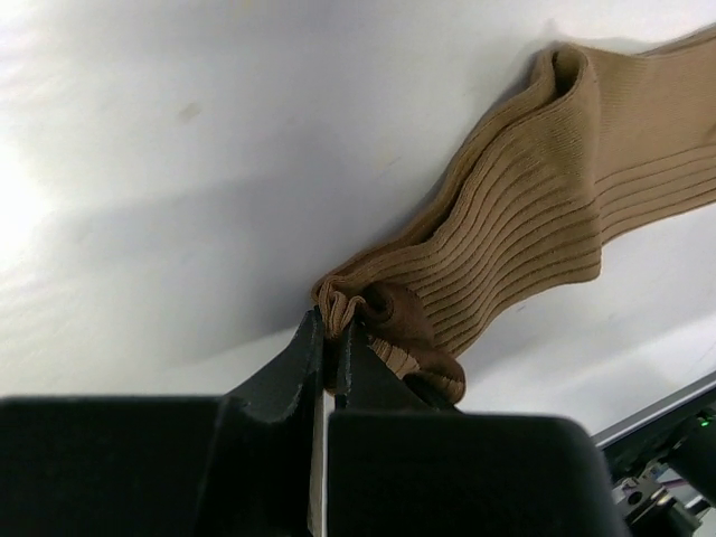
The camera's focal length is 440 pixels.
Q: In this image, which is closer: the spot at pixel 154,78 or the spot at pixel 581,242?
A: The spot at pixel 154,78.
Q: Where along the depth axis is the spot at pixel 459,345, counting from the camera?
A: 184 millimetres.
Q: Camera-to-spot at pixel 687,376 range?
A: 360 millimetres.
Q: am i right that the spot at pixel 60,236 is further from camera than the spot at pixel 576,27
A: No.
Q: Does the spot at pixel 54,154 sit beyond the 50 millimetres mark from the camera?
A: Yes.
